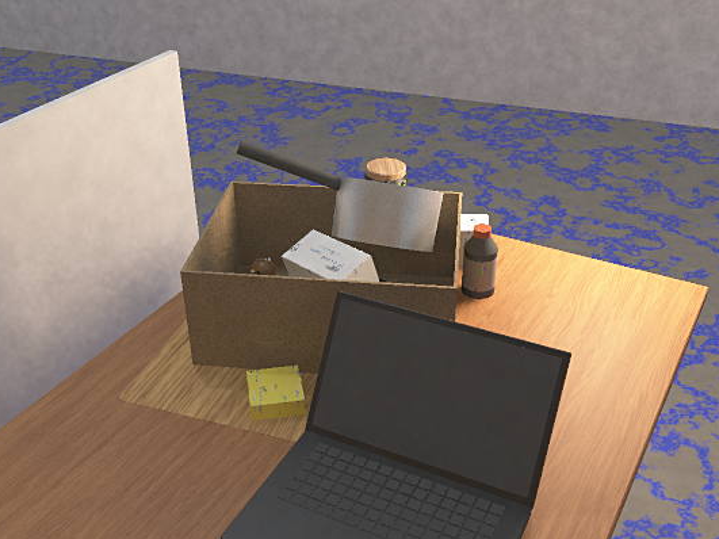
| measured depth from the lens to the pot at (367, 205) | 52.6 inches. |
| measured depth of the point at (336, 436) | 47.0 inches. |
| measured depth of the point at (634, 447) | 47.1 inches. |
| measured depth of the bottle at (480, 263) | 57.9 inches. |
